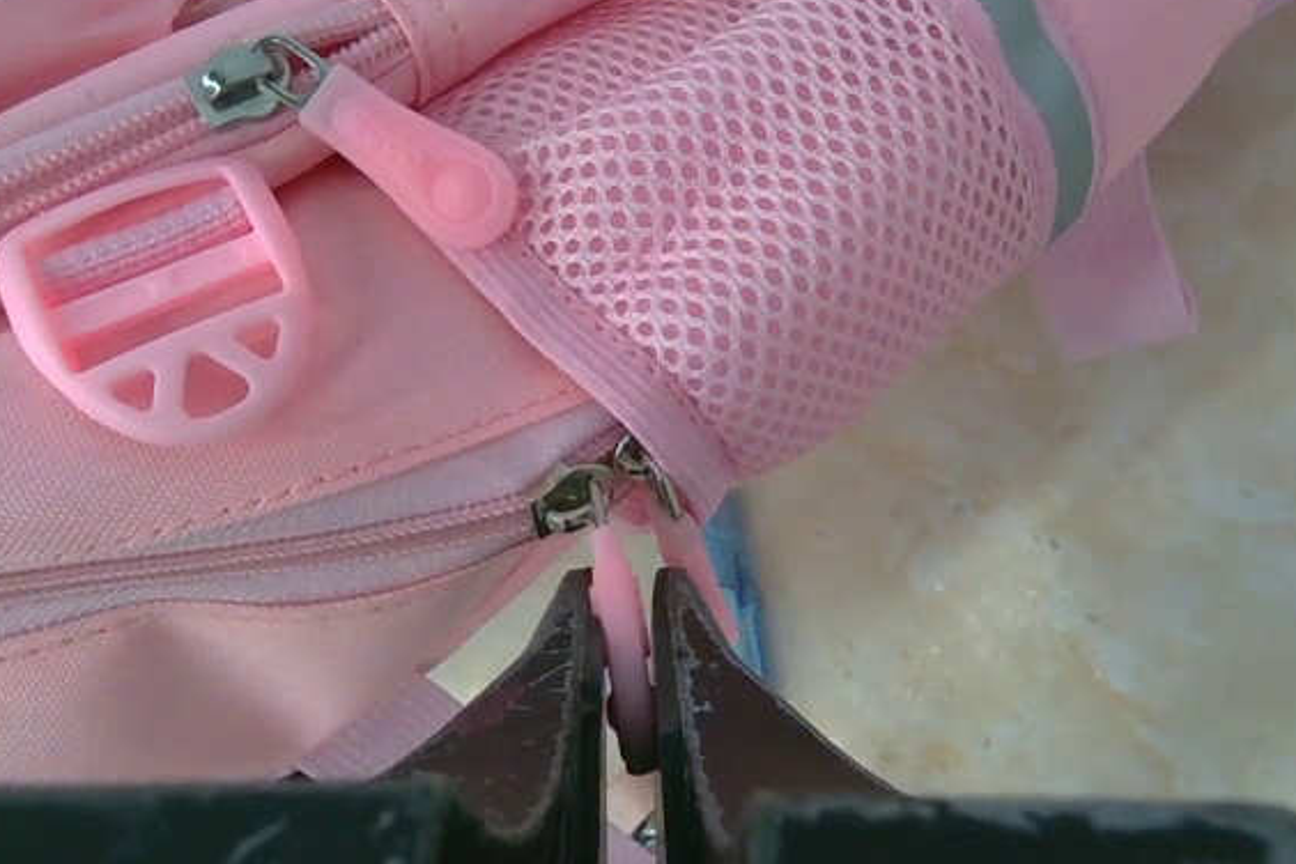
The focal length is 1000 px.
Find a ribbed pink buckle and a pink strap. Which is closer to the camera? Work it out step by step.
Ribbed pink buckle: at (150, 276), depth ≈ 12.8 cm
Pink strap: at (1111, 292), depth ≈ 26.2 cm
Comparison: 12.8 < 26.2
Closer: ribbed pink buckle
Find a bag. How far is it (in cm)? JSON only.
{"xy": [306, 242], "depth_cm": 13.5}
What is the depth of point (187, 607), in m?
0.134
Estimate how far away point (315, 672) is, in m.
0.142
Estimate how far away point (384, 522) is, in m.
0.134
